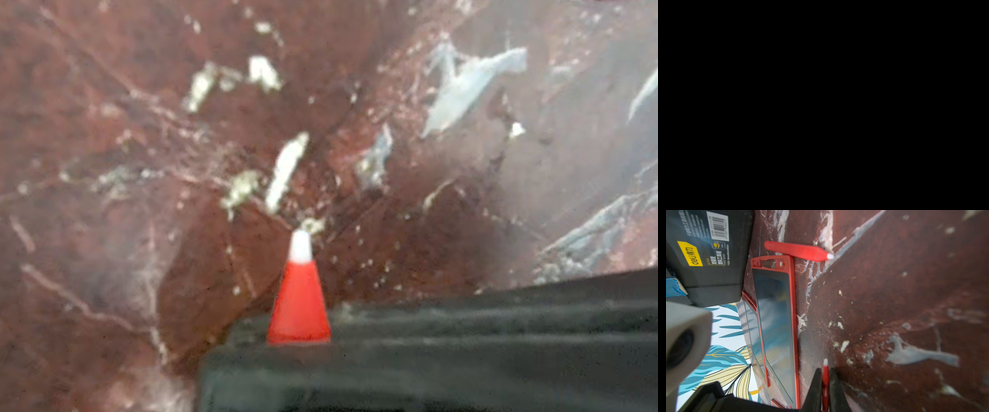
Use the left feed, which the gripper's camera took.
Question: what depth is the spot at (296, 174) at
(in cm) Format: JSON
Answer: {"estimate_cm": 9.1}

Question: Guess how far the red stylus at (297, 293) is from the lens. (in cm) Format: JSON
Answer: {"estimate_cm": 8.0}

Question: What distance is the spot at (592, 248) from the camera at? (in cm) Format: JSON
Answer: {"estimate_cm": 13.8}

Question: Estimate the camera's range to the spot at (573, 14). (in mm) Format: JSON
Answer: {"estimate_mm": 116}

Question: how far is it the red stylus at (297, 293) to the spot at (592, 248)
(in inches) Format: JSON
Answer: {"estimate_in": 3.5}

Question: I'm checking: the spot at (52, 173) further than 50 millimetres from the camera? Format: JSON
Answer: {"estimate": true}

